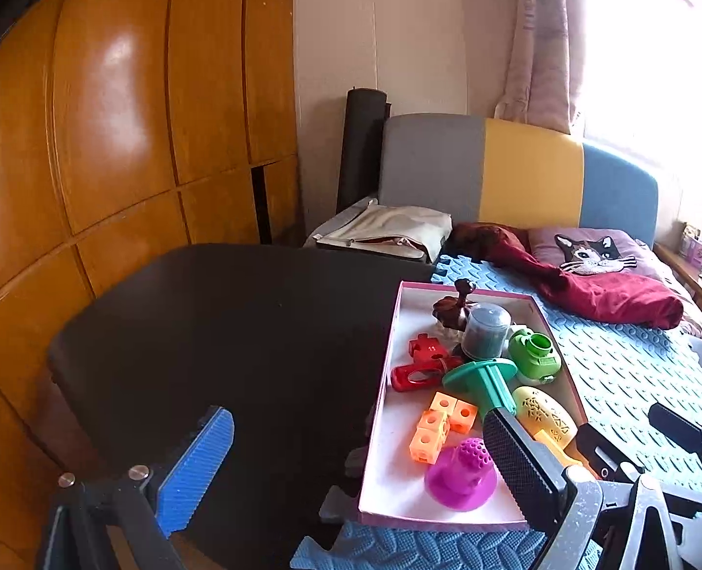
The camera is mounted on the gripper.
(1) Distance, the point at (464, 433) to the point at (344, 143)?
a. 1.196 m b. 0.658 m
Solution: a.
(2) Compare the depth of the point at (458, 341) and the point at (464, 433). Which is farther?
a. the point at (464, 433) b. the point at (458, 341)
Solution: b.
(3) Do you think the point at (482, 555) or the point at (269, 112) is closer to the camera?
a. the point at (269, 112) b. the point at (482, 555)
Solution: b.
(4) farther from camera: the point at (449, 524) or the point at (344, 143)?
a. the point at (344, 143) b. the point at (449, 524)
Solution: a.
